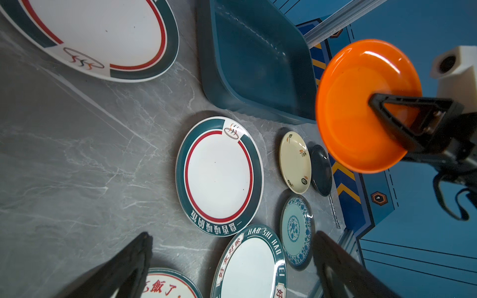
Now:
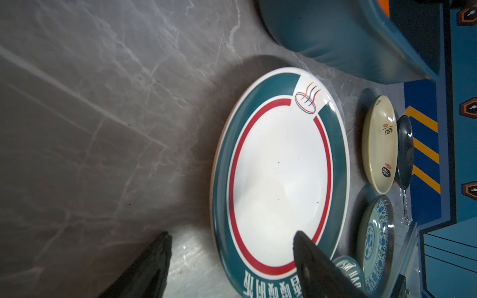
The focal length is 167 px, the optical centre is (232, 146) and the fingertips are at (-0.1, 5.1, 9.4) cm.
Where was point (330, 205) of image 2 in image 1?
[252, 192]
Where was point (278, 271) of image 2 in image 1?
[214, 219]
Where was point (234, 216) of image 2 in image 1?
[188, 185]
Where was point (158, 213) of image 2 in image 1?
[151, 176]
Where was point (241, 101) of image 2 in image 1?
[191, 130]
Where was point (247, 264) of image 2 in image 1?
[194, 208]
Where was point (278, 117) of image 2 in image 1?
[215, 139]
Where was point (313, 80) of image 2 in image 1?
[233, 122]
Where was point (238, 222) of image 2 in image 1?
[190, 189]
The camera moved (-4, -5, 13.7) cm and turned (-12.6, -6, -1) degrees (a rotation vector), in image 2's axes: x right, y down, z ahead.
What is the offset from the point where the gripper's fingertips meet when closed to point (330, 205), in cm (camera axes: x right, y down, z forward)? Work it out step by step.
Match in image 1: (252, 192)
Lens distortion: small
Without the rotation = (252, 192) rotated by (12.6, 6, 1) degrees = (269, 155)
Disparity in x = 269 − 330 = -61 px
Pixels from centre = 269 − 232 = 37 px
Depth = (focal length × move right − pixels from centre × move ahead) ÷ disparity = (167 × (-4) − 37 × 13.7) ÷ (-61) = (-668 − 506.9) ÷ (-61) = -1174.9 ÷ (-61) = 19.3 cm
Right of the camera ≈ 11.4 cm
Down from the camera ≈ 6.4 cm
Offset = (right, down, depth) − fingertips = (11.4, 6.4, 19.3) − (-0.1, 5.1, 9.4) = (11.5, 1.3, 9.9) cm
Between the fingers? no
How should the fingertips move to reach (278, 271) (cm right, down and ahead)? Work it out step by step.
Match in image 1: (214, 219)
Lens distortion: small
Without the rotation = (214, 219) rotated by (12.6, 6, 1) degrees = (231, 178)
Disparity in y = 178 − 271 = -93 px
Pixels from centre = 178 − 146 = 32 px
Depth = (focal length × move down − pixels from centre × move ahead) ÷ disparity = (167 × (-5) − 32 × 13.7) ÷ (-93) = (-835 − 438.4) ÷ (-93) = -1273.4 ÷ (-93) = 13.7 cm
Right of the camera ≈ 3.8 cm
Down from the camera ≈ 9.6 cm
Offset = (right, down, depth) − fingertips = (3.8, 9.6, 13.7) − (-0.1, 5.1, 9.4) = (3.9, 4.5, 4.3) cm
Between the fingers? no
